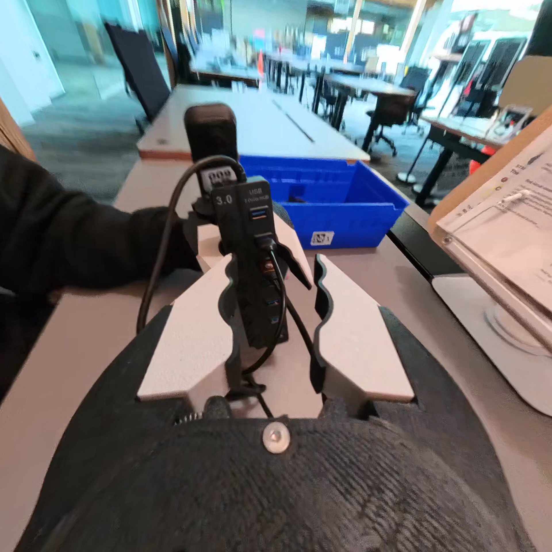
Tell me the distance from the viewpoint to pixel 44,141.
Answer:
~2.511 meters.
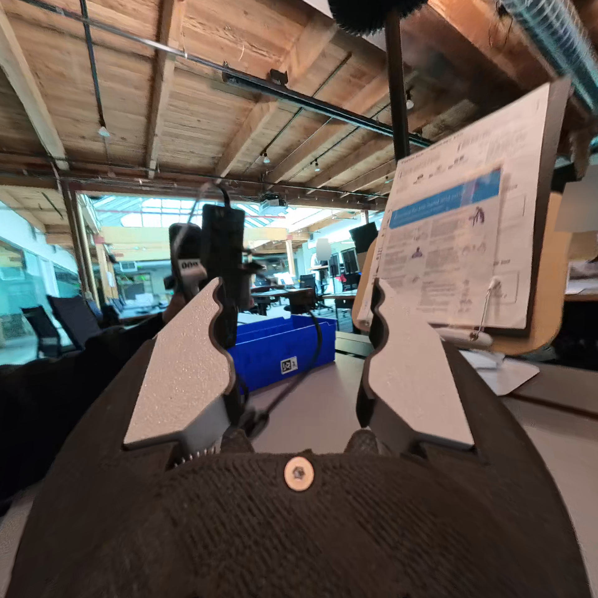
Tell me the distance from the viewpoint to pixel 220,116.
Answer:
~3.713 meters.
